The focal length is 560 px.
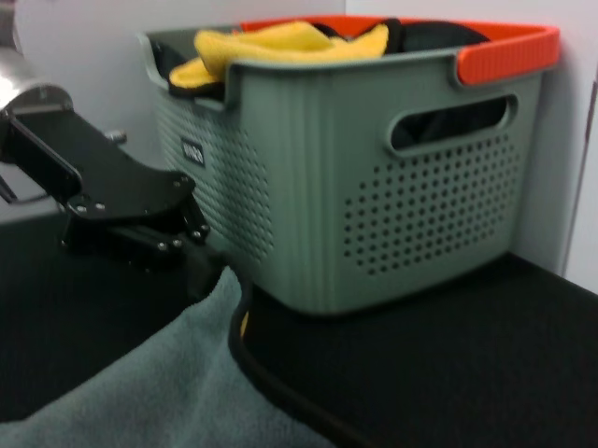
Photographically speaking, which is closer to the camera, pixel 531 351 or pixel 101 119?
pixel 531 351

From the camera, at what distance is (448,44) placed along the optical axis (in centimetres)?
39.3

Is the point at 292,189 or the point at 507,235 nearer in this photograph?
the point at 292,189

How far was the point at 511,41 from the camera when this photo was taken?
0.369m

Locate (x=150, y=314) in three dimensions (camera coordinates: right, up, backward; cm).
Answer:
(-12.3, -7.1, -45.5)

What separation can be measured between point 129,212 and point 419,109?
190 mm

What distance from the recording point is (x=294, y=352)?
38.9cm

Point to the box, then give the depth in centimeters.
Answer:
(374, 188), 38.2 centimeters

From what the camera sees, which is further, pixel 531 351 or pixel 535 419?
pixel 531 351

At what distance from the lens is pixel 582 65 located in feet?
1.336

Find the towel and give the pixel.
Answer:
(139, 391)

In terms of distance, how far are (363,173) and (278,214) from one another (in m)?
0.075

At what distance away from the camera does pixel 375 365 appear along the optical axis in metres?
0.375

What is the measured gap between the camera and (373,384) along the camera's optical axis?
0.358m

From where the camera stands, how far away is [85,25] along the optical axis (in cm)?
59.9

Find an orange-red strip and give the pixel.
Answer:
[505, 47]

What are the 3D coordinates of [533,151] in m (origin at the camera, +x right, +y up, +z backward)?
(0.186, 0.060, -0.466)

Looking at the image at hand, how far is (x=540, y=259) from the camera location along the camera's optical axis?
0.487 m

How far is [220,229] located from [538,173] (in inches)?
10.81

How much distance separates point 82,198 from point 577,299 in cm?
36.8
